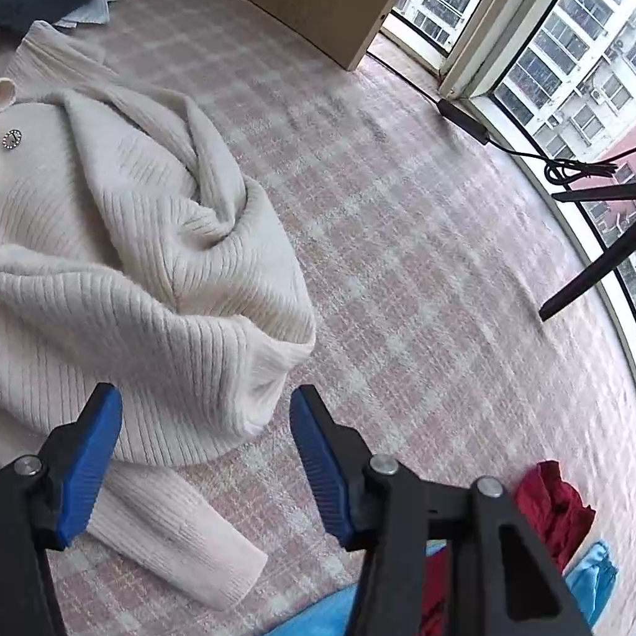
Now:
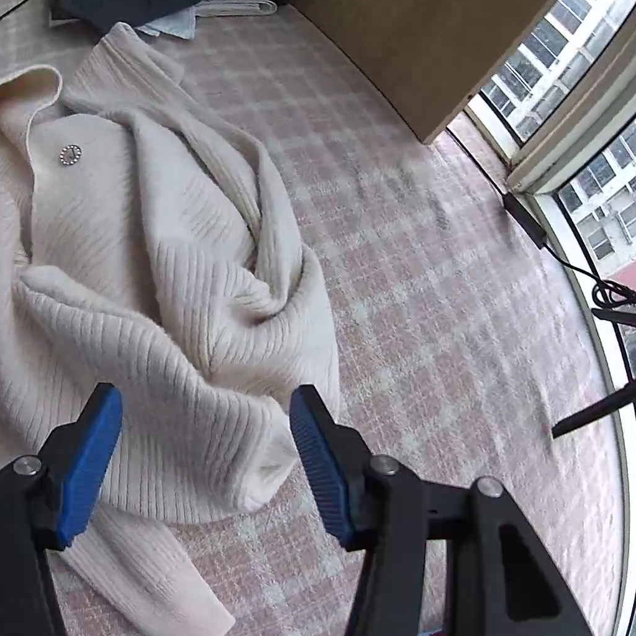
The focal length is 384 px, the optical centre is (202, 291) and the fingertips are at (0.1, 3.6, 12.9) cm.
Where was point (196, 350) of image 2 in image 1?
[157, 279]
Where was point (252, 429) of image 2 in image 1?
[230, 350]
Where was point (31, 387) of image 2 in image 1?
[14, 368]
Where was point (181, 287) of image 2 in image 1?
[131, 225]
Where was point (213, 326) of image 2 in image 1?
[168, 253]
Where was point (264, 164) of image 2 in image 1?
[193, 113]
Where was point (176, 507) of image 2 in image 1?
[180, 450]
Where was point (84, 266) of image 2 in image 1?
[41, 234]
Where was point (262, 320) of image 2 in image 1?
[215, 243]
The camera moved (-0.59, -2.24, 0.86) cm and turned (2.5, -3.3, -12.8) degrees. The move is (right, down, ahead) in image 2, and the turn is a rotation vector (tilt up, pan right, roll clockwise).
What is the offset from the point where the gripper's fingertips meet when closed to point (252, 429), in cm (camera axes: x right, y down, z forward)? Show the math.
Match in image 1: (230, 350)
Lens distortion: too large to triangulate
Depth: about 14.0 cm
Right of the camera: about 1.9 cm
Down from the camera: about 5.3 cm
From the fingertips = (right, down, depth) - fingertips = (1.9, 5.3, 14.0) - (0.1, 3.6, 12.9) = (1.8, 1.7, 1.1) cm
Between the fingers? no
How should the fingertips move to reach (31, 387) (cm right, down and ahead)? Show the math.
Match in image 1: (14, 368)
Lens distortion: too large to triangulate
Depth: about 16.3 cm
Right of the camera: about -8.0 cm
Down from the camera: about 4.5 cm
From the fingertips = (right, down, depth) - fingertips = (-8.0, 4.5, 16.3) - (0.1, 3.6, 12.9) = (-8.1, 0.9, 3.4) cm
Between the fingers? no
